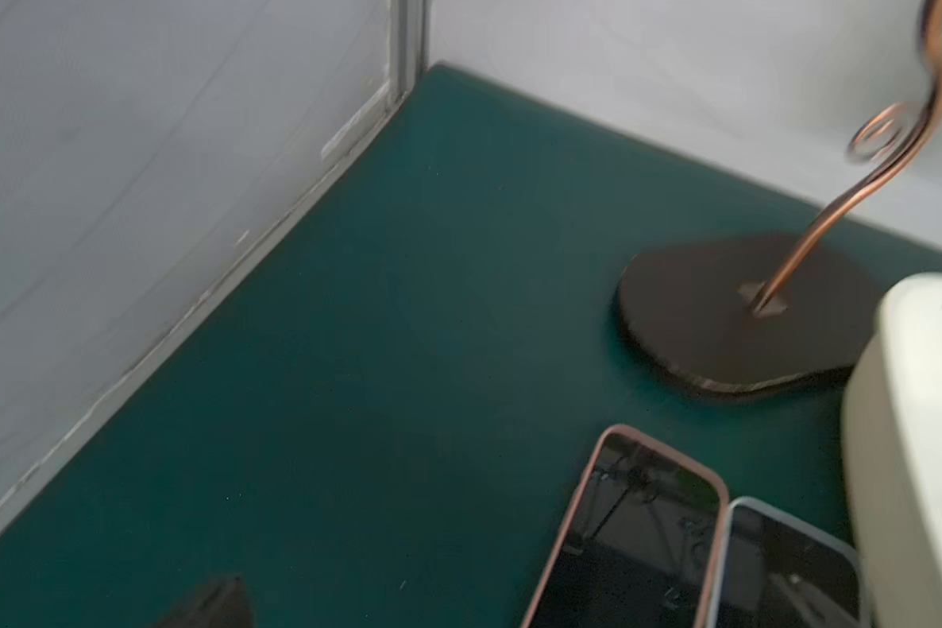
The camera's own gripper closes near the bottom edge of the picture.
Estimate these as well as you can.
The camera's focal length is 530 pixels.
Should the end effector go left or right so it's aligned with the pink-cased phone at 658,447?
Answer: Right, no doubt.
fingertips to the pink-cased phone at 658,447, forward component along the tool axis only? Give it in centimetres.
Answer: Roughly 17.7 centimetres.
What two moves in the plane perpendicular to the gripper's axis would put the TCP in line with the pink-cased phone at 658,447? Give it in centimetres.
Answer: It's 8.9 centimetres to the right and 11.7 centimetres down.
